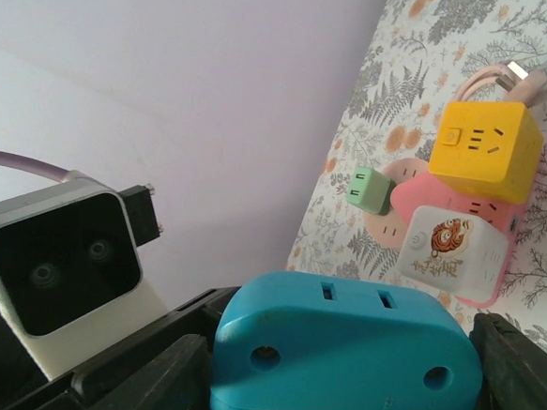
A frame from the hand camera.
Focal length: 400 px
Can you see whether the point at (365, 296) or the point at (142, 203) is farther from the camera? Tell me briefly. Looks like the point at (142, 203).
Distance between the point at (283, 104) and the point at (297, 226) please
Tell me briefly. About 23.7 centimeters.
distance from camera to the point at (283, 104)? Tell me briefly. 76.0 centimeters, roughly.
